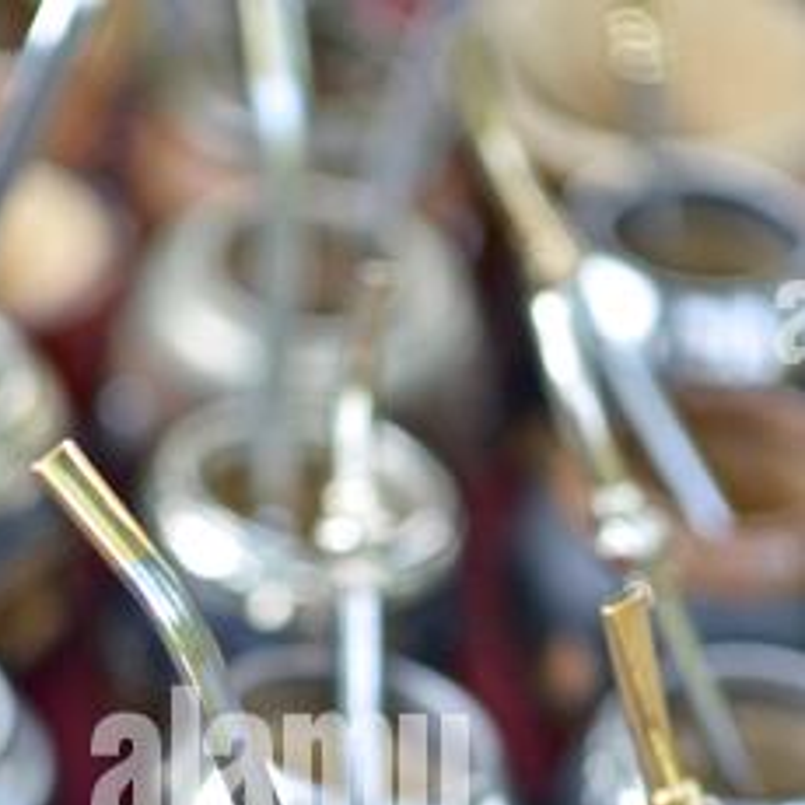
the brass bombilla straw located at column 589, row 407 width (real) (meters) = 0.010
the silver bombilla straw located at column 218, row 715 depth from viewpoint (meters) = 0.822
